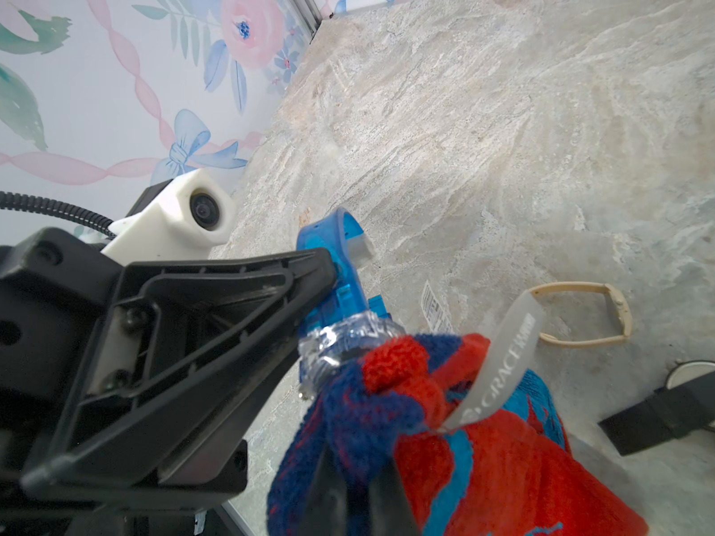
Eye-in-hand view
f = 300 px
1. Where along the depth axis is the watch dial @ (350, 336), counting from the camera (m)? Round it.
approx. 0.09 m
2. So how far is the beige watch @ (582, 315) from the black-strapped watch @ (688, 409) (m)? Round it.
approx. 0.08 m
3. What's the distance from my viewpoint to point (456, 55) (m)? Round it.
approx. 0.40 m
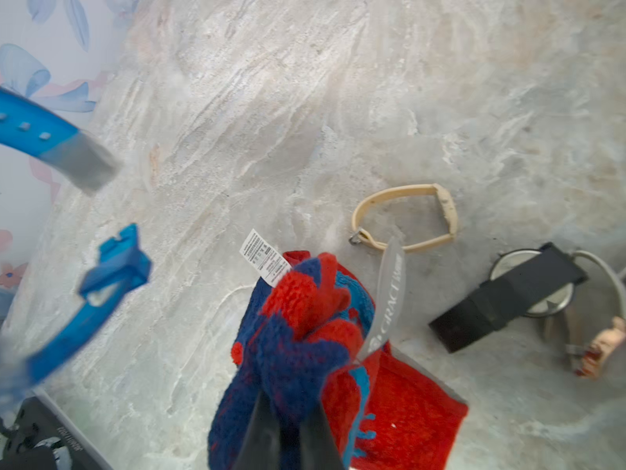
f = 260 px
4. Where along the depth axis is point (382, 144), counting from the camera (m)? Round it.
approx. 0.24 m
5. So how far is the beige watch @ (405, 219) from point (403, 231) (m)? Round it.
approx. 0.01 m
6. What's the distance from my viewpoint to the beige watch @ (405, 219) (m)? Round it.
approx. 0.22 m
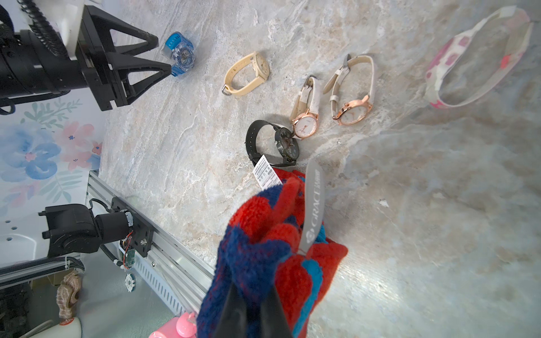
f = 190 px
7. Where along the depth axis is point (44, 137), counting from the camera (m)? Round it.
approx. 0.53 m
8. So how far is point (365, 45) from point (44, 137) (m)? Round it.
approx. 0.79 m
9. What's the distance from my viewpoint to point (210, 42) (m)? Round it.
approx. 0.34 m
